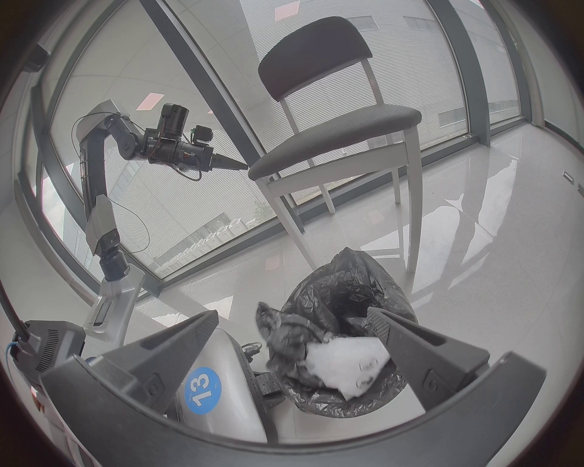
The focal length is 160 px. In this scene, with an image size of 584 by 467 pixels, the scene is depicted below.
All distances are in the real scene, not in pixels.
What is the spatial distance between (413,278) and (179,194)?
1.157m

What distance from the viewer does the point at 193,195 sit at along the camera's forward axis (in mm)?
807

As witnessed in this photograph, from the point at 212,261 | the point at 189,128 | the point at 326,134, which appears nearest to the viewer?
the point at 326,134

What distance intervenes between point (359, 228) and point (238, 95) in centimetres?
81.9

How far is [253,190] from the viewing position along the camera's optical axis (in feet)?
2.728

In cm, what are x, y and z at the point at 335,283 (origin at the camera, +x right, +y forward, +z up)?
(7.5, 25.8, -8.5)

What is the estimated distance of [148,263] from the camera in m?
1.081

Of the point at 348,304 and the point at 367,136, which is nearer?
the point at 367,136

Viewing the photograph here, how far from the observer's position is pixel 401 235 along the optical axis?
1.682 ft

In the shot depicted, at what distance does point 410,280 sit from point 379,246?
17.1cm

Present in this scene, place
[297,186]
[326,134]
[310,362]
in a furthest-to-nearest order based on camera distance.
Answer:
[297,186] → [326,134] → [310,362]

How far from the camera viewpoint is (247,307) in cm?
61.7

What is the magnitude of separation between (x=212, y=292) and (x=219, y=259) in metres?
0.257

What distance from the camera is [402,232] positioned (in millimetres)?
518

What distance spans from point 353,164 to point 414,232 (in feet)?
0.709

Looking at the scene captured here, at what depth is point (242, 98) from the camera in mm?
562

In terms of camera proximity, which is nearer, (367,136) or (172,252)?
(367,136)

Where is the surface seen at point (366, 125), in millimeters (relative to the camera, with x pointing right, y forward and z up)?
(107, 186, 158)

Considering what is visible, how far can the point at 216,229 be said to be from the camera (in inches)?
37.45

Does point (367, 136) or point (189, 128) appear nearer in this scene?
point (367, 136)

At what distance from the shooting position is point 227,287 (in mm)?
775

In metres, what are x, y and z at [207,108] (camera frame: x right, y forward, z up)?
(-0.390, 0.556, 0.583)

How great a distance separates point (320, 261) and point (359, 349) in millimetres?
457
